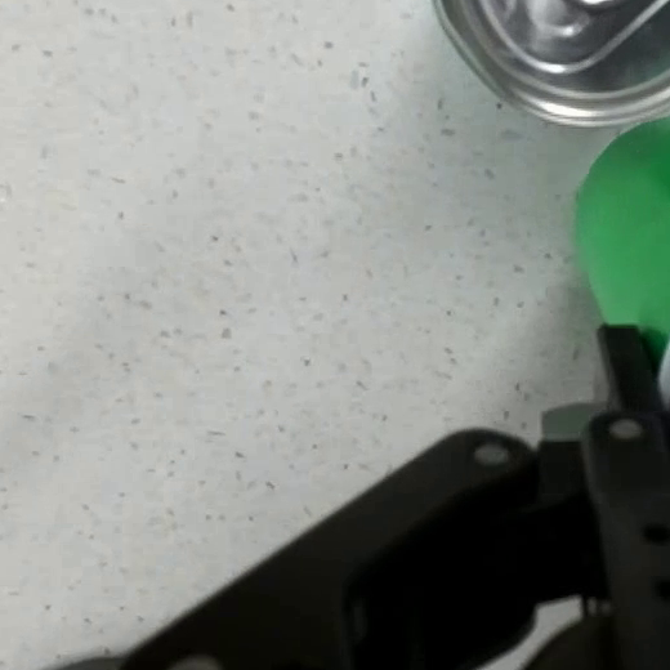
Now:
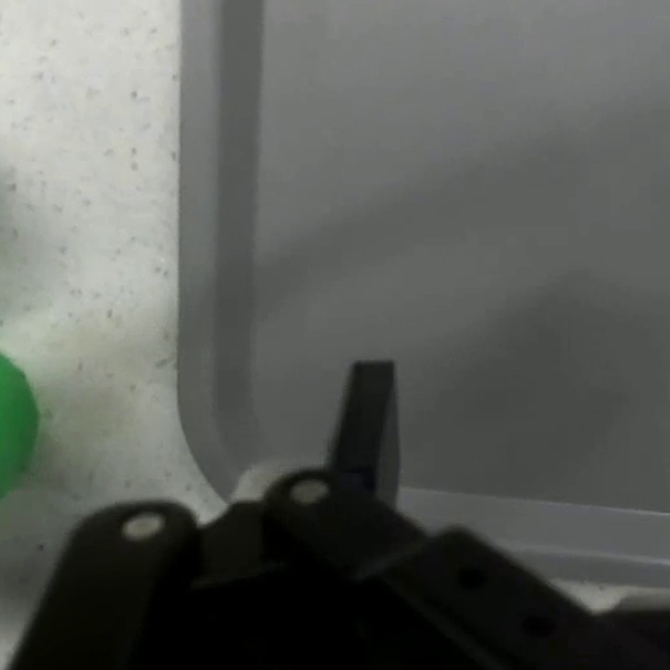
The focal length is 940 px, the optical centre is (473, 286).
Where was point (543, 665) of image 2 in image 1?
on the gripper
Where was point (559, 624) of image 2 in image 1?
on the gripper
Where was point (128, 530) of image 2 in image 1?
on the gripper
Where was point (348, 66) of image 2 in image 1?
out of view
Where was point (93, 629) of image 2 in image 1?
on the gripper
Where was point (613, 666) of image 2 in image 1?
on the gripper
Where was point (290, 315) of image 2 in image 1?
out of view
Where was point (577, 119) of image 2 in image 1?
out of view
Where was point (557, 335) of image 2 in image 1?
out of view
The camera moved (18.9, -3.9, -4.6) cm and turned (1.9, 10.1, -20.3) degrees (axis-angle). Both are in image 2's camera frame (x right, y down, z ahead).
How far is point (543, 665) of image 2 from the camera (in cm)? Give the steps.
Match in image 1: it moves with the camera, so can't triangulate
Depth by eye ≈ 7.7 cm
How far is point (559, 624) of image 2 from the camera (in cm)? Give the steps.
Match in image 1: it moves with the camera, so can't triangulate
Depth by eye ≈ 8.3 cm
